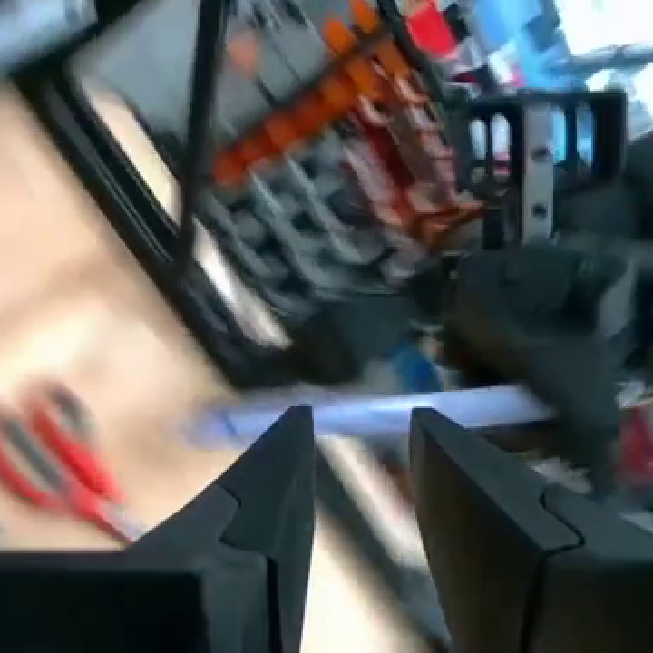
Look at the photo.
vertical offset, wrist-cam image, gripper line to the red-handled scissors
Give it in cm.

13.5 down

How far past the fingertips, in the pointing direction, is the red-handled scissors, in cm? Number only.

20.4

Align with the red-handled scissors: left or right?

left

